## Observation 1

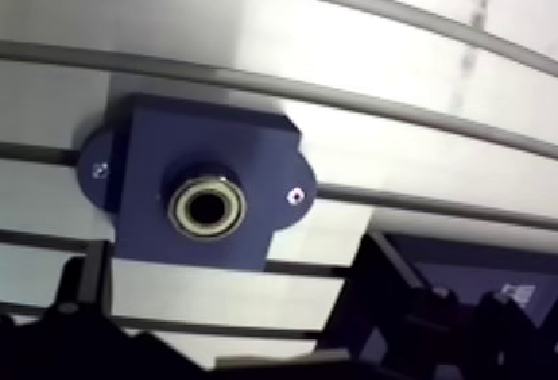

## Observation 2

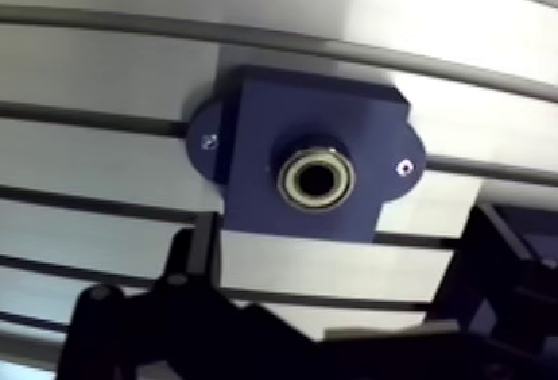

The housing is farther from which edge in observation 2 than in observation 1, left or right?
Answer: left
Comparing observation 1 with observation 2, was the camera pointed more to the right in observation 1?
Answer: yes
